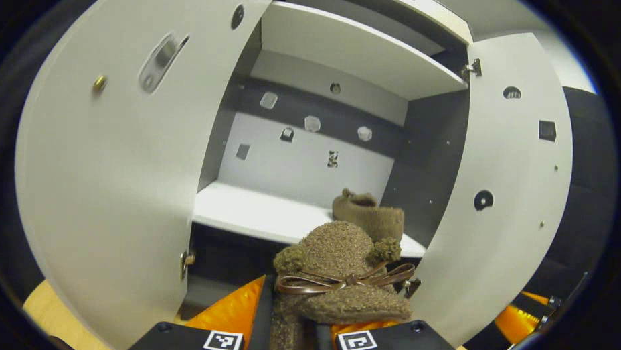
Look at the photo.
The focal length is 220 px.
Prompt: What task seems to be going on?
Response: Moving a plush toy into or out of a cabinet

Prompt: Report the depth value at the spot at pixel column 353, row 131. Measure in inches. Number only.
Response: 24.5

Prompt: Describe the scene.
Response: A white cabinet with a dark interior stands with its doors open. A fuzzy brown plush toy with a ribbon is at the gripper's orange fingers, and another soft brown item sits on the shelf behind it. Several small stickers or patches are on the doors and back panel.

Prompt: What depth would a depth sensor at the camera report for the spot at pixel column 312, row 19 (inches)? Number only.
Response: 13.9

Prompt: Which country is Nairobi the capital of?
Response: Kenya

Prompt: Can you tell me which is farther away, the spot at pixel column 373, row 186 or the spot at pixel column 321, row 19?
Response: spot at pixel column 373, row 186

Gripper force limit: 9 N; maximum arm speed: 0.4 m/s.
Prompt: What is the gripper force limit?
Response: 9 N

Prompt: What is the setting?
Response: In front of an open cabinet

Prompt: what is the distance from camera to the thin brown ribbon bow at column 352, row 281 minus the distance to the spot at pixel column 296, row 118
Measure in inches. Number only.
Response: -19.1

